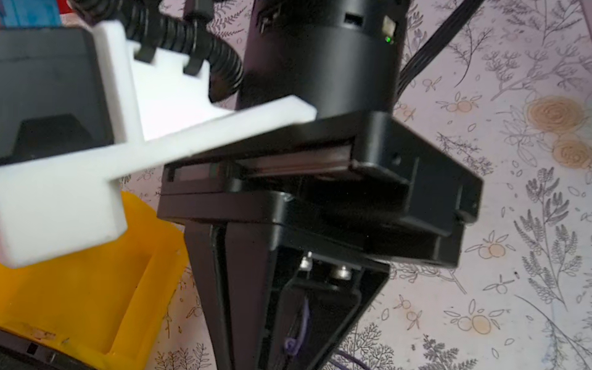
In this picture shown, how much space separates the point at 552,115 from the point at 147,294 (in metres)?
0.355

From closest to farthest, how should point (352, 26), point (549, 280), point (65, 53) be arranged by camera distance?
1. point (65, 53)
2. point (352, 26)
3. point (549, 280)

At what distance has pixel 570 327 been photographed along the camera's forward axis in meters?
0.305

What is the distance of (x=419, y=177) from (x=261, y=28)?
0.073 metres

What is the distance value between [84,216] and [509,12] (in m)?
0.484

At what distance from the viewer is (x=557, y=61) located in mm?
435

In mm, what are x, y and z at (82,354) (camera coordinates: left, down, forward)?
(141, 105, 241)

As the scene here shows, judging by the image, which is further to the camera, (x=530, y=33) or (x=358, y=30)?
(x=530, y=33)

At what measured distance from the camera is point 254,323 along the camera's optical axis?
0.126 metres

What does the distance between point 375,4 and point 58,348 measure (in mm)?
248

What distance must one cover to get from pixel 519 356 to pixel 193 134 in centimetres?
27.9

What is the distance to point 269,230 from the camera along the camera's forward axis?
12.2cm

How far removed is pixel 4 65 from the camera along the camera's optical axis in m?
0.079

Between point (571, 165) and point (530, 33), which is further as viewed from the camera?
point (530, 33)

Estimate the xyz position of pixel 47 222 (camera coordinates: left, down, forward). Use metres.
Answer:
(0.056, 0.008, 0.083)

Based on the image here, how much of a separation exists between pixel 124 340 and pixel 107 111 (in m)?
0.226

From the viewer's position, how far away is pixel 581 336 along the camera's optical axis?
0.301 meters

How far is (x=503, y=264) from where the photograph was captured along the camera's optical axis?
1.090 feet

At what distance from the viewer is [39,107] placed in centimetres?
8.3

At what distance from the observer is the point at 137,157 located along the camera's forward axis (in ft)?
0.313

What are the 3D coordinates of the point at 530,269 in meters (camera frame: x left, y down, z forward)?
(-0.157, 0.059, 0.329)

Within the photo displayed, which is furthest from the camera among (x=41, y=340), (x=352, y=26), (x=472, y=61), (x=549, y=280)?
(x=472, y=61)
